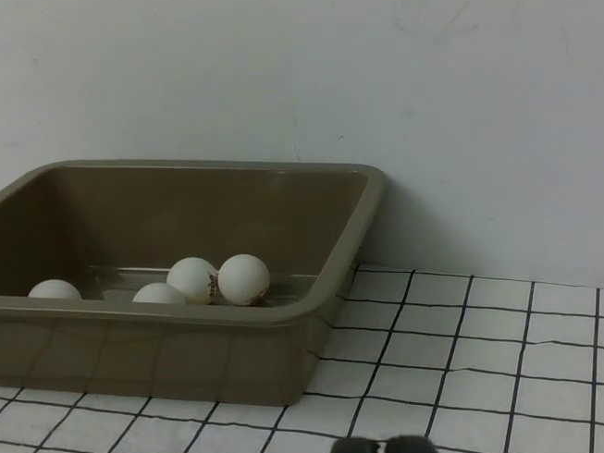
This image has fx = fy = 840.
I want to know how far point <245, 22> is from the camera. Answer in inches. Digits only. 25.4
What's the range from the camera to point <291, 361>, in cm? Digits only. 51.4
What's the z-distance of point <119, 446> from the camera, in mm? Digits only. 529
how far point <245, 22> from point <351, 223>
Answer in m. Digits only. 0.182
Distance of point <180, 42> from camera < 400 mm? Nope
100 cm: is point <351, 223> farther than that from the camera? Nope
